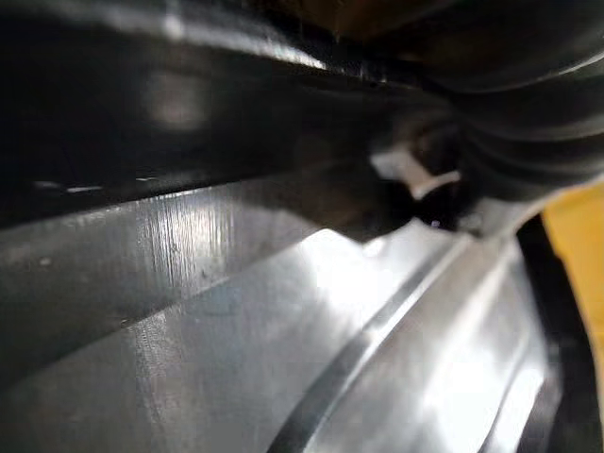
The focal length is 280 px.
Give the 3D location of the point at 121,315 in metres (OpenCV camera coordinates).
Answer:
(-0.082, 0.035, 0.124)

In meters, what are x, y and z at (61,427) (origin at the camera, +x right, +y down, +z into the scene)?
(-0.097, 0.075, 0.109)

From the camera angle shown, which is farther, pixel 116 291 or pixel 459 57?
pixel 116 291

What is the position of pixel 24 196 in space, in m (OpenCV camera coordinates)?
(-0.110, -0.015, 0.109)

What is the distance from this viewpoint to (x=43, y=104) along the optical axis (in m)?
0.08

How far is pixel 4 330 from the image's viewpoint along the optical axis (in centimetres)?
5.8

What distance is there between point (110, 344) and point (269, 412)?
0.253ft

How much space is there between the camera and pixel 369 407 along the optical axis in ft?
0.39

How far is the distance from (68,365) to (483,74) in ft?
0.56

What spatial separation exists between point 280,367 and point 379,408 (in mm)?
48

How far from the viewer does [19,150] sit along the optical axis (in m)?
0.09

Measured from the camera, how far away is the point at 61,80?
0.247ft

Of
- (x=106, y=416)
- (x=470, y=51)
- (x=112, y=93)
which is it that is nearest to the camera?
(x=470, y=51)

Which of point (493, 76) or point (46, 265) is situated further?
point (46, 265)

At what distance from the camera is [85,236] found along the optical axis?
120 millimetres

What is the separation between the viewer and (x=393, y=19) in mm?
59

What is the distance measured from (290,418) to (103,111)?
119 millimetres

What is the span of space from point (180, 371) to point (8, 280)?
0.08m

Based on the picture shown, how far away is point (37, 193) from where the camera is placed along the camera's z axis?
11.3 centimetres

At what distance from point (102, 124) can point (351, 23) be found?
8.7 centimetres

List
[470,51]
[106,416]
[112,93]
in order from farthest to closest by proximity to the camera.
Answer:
[106,416] → [112,93] → [470,51]

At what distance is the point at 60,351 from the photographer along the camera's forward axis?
0.372 ft

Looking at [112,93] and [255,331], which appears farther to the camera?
[255,331]
